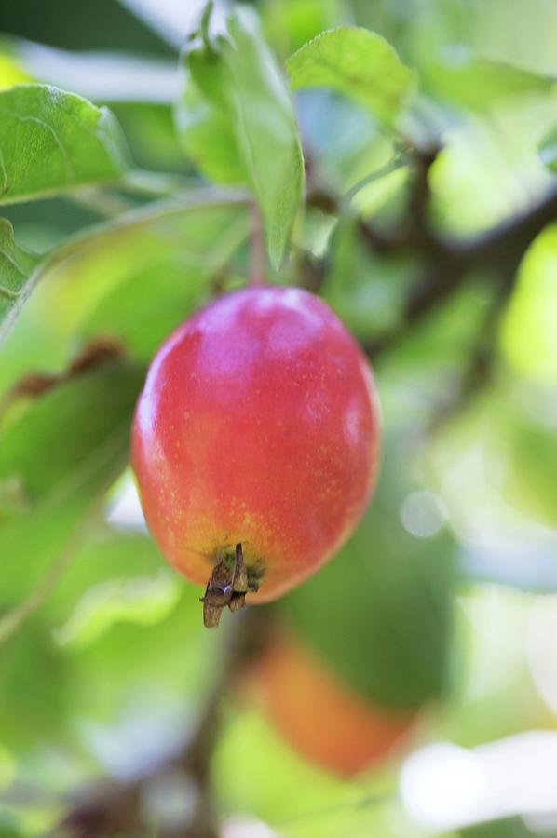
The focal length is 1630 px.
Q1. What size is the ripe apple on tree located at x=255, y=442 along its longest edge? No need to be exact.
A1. Roughly 0.04 m.

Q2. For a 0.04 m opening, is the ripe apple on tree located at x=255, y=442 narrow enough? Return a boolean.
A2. True

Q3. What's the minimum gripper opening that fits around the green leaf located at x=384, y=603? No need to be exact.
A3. Roughly 0.03 m.

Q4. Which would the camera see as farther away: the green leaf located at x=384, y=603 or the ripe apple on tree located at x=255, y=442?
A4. The green leaf.

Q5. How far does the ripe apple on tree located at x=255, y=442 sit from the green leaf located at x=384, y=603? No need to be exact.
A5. Roughly 0.11 m.

